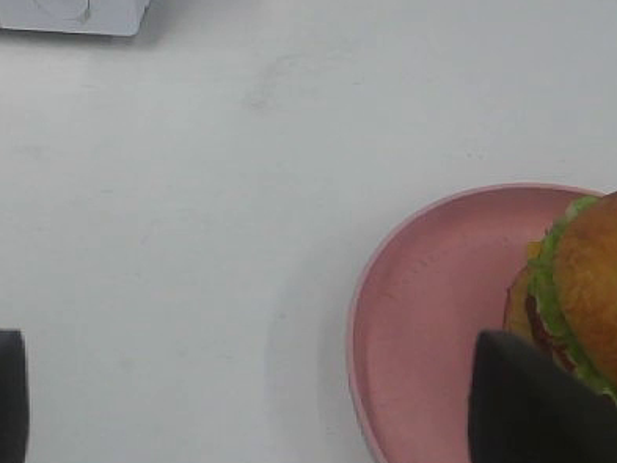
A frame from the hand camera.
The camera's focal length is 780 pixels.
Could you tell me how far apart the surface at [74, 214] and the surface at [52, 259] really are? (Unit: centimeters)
3.2 cm
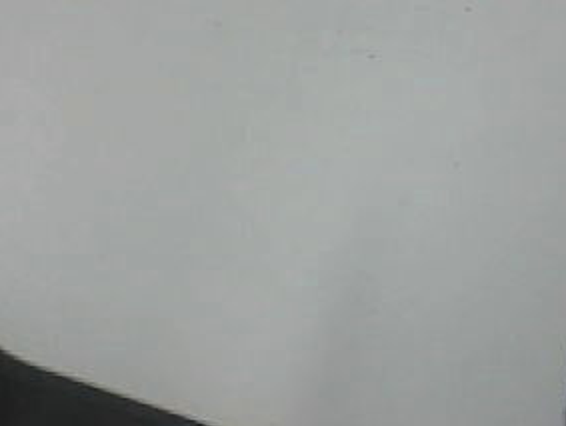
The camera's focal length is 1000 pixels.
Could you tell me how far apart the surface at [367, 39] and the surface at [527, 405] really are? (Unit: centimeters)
11.7 cm
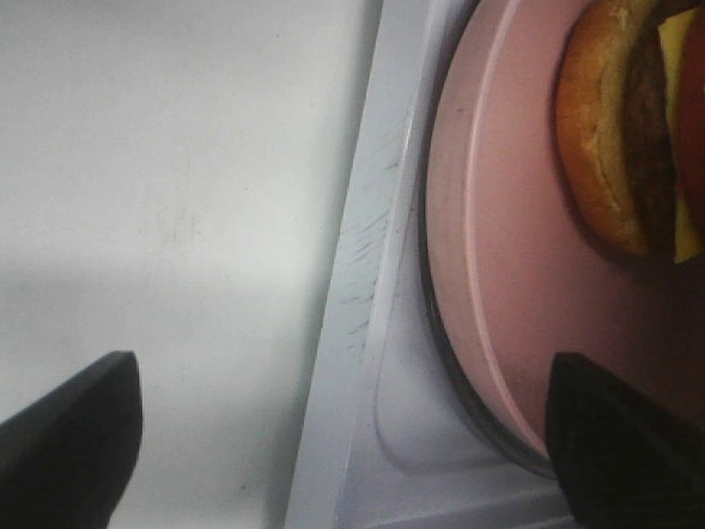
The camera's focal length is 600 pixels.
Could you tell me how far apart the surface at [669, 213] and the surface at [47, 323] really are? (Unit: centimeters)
20.1 cm
